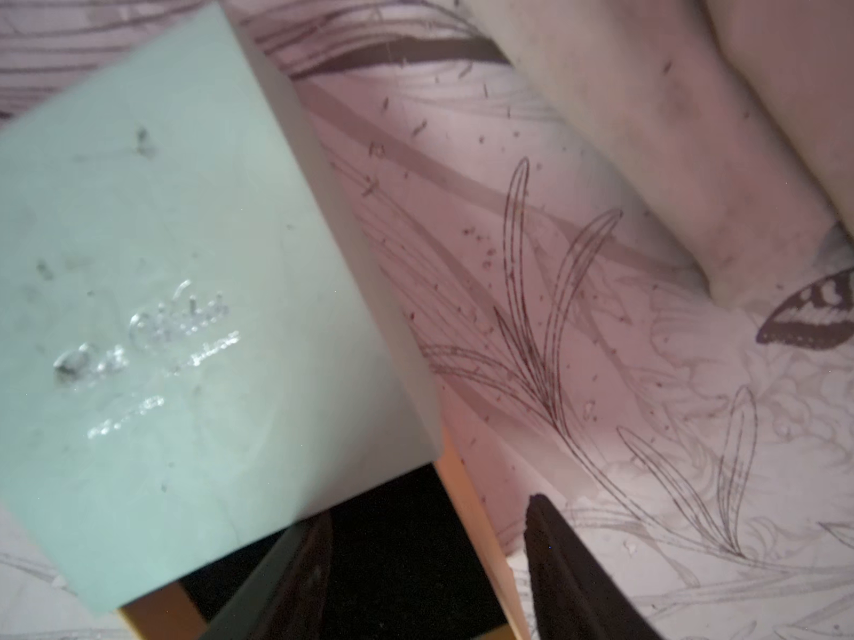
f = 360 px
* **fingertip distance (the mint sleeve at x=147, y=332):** 7.7 centimeters
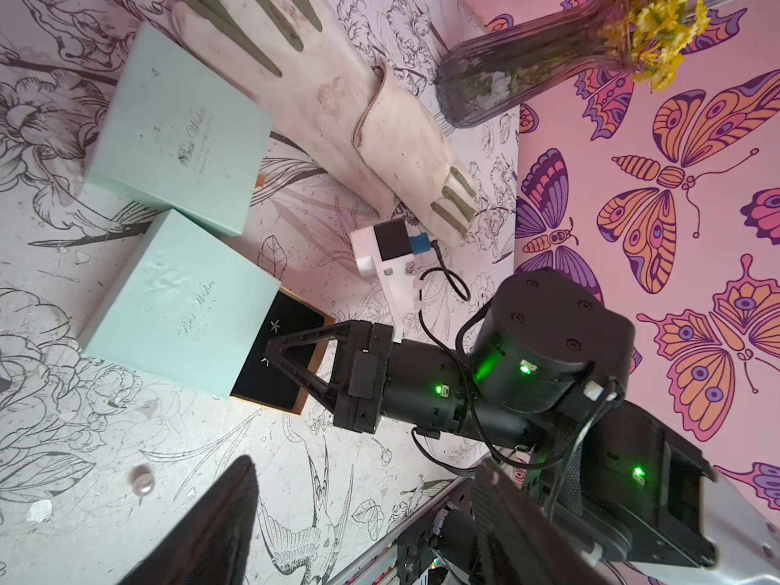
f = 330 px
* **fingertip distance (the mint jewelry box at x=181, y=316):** 17.5 centimeters
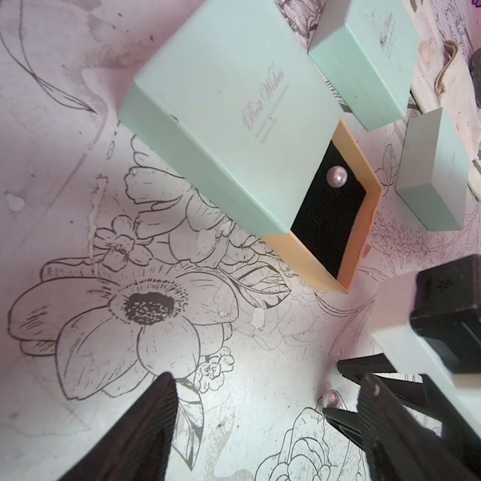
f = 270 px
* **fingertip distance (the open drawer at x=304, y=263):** 8.4 centimeters
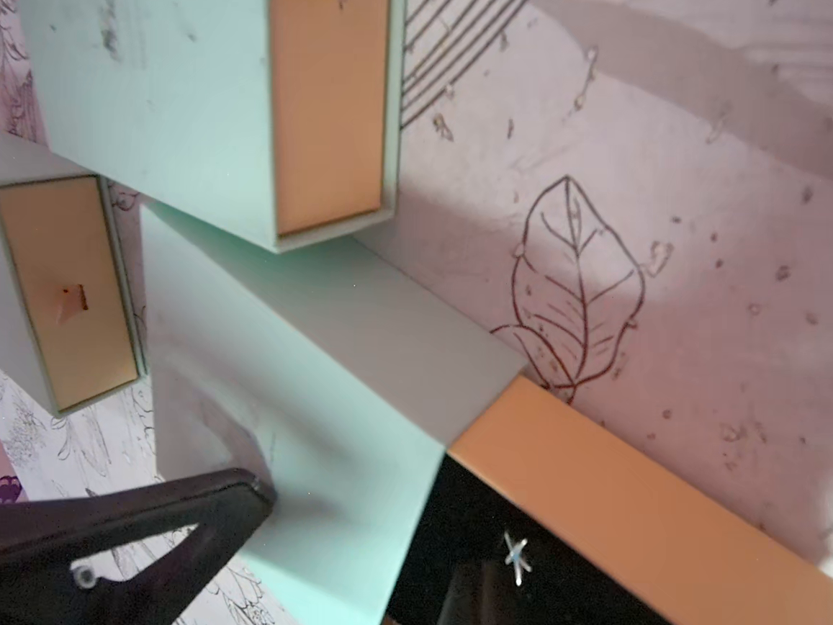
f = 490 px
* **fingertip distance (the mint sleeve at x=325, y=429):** 4.4 centimeters
